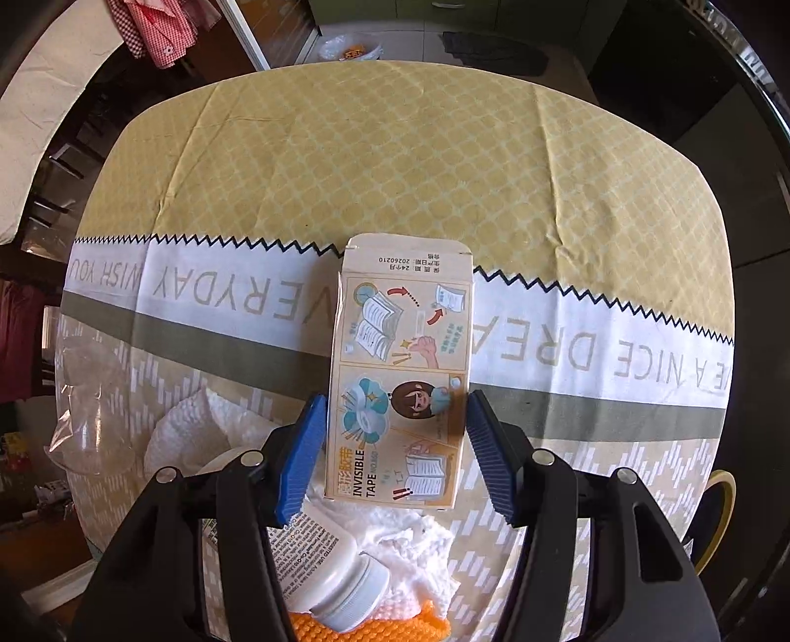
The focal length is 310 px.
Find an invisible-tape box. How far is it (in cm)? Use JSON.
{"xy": [400, 375], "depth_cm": 11.9}
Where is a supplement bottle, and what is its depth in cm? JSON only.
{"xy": [331, 573], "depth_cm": 7.8}
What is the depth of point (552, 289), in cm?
13.2
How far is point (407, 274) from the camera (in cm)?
12.2
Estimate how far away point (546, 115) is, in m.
0.139
